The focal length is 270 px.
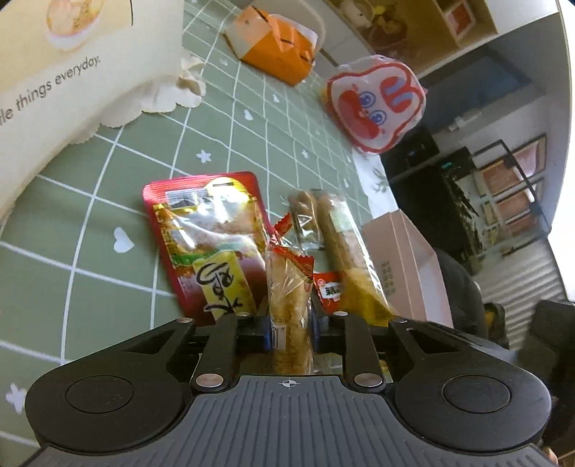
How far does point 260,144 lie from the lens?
0.952 ft

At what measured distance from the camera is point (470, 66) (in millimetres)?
2156

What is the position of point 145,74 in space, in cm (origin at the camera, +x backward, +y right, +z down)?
(-15.5, -10.9, -12.4)

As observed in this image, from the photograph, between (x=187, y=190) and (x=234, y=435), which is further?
(x=187, y=190)

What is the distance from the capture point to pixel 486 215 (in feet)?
6.533

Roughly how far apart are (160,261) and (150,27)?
0.169 m

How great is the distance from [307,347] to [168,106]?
0.721ft

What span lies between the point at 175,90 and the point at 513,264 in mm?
4919

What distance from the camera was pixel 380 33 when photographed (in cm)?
118.0

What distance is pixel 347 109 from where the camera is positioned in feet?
1.692

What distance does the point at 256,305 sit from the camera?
17.4cm

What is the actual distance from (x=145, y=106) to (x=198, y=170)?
7.5cm

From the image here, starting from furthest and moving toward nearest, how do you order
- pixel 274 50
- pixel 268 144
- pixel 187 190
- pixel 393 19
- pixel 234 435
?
pixel 393 19 → pixel 274 50 → pixel 268 144 → pixel 187 190 → pixel 234 435

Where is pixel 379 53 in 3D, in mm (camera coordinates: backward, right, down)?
(-1287, 554, -1122)

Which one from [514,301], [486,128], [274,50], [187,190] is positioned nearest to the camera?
[187,190]

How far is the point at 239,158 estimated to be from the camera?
25.1 cm

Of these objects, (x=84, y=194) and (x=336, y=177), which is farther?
(x=336, y=177)

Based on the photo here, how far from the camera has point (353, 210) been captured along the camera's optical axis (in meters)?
0.412

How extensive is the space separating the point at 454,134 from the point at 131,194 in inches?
104.64

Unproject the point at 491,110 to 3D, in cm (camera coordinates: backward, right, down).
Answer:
(-176.2, 189.4, -118.2)

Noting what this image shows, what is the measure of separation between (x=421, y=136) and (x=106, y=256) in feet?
8.607

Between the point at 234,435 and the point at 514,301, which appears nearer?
the point at 234,435

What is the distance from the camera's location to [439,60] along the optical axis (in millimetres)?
1083
